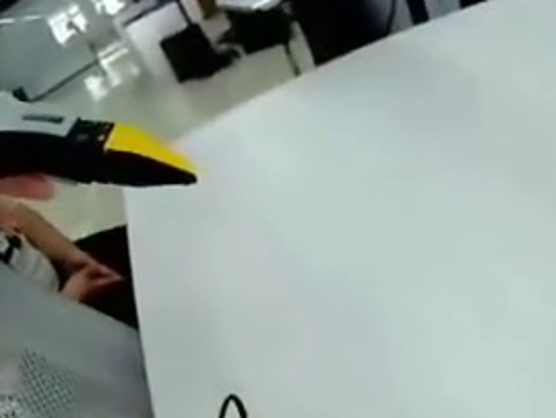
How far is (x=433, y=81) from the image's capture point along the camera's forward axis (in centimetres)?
40.9

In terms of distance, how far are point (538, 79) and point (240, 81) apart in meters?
2.82

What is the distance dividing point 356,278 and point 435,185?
9.3 centimetres

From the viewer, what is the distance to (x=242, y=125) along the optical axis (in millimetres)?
479

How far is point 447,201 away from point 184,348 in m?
0.19

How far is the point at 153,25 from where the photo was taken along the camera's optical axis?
10.789 feet

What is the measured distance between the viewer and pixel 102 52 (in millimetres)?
4604

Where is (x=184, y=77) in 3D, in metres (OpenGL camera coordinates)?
(-0.761, 1.109, -3.486)

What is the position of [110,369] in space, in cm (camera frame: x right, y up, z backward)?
(-10.6, -10.1, -25.0)

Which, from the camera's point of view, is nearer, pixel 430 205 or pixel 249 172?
pixel 430 205

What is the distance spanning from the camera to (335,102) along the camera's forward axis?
442mm

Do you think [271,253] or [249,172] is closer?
[271,253]

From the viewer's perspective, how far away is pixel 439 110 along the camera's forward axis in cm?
35.9

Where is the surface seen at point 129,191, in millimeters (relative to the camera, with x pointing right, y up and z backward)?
(-161, 21, -456)

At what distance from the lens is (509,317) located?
186mm

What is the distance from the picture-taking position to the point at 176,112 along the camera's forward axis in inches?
117.70

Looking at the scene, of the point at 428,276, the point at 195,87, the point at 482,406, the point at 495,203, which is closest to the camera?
the point at 482,406

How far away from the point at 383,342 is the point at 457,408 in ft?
0.17

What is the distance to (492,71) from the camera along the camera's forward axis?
38.7cm

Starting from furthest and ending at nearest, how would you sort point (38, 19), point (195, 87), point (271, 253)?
point (38, 19) → point (195, 87) → point (271, 253)

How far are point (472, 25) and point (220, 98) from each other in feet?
8.23

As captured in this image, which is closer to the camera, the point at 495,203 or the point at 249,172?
the point at 495,203

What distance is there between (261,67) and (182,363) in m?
3.08
